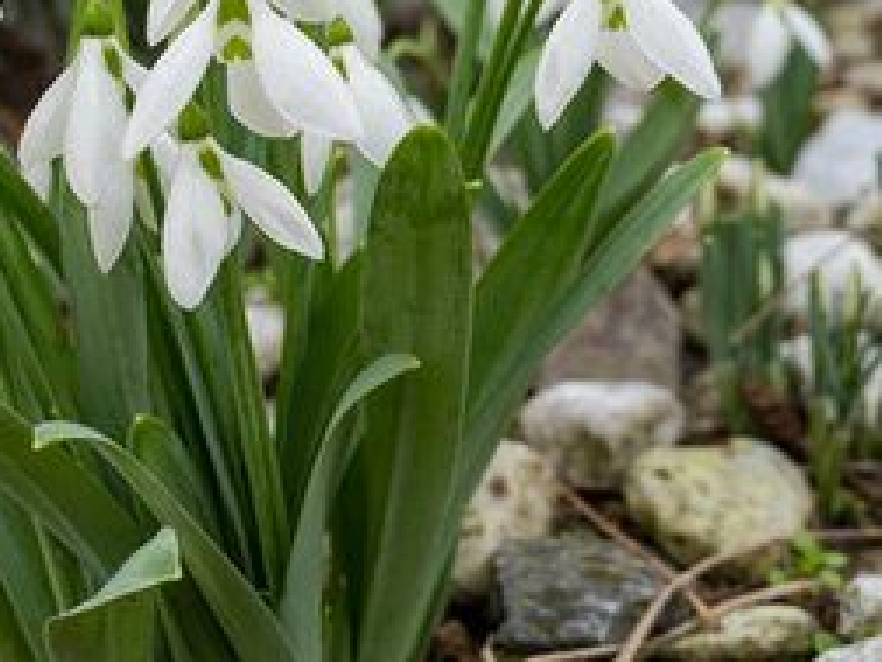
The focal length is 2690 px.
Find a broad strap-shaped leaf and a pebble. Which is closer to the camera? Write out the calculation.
Broad strap-shaped leaf: at (411, 411), depth ~ 48.0 cm
Pebble: at (719, 499), depth ~ 59.1 cm
Comparison: 48.0 < 59.1
Closer: broad strap-shaped leaf
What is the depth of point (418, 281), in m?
0.461
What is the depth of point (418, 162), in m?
0.443
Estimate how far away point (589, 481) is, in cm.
62.9
